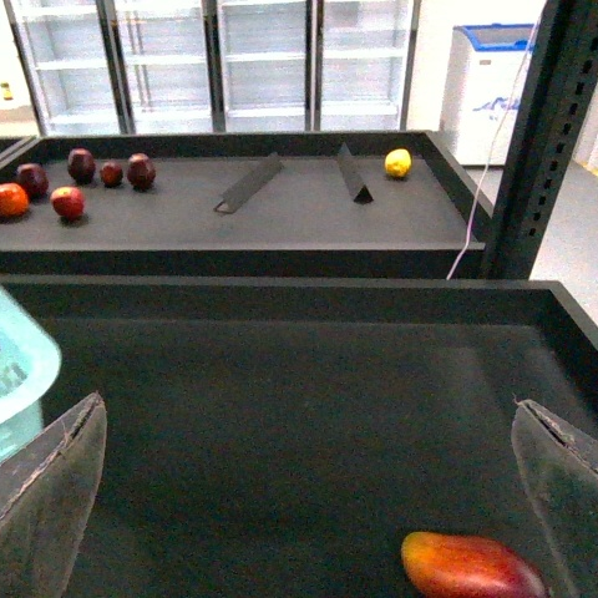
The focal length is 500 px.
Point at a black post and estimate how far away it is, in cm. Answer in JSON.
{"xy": [528, 137], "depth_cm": 70.6}
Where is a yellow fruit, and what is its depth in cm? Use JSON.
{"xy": [400, 161], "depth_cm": 132.6}
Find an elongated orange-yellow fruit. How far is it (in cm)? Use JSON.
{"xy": [471, 564], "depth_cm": 42.8}
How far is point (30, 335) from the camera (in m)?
0.361
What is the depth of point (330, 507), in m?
0.525
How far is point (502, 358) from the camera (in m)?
0.727
